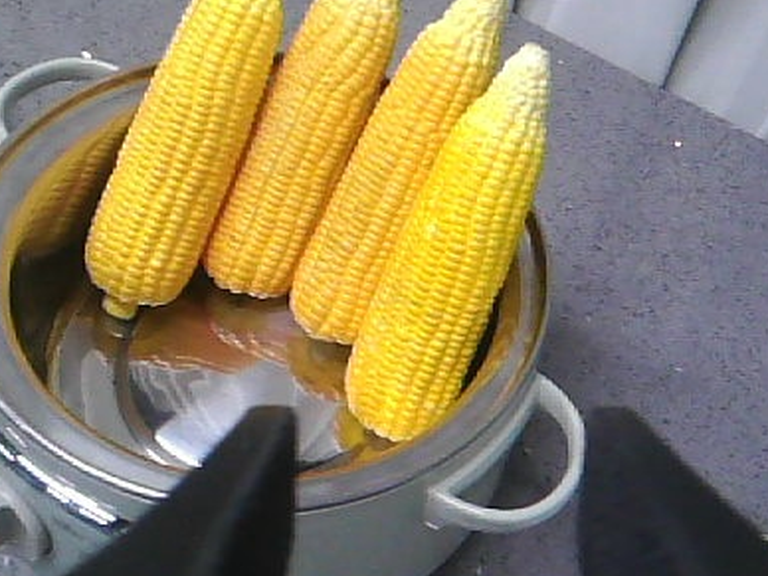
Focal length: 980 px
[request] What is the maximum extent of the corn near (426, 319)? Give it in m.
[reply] 0.178 m
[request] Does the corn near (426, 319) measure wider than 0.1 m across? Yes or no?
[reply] no
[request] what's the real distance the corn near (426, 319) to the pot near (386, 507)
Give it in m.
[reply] 0.085 m
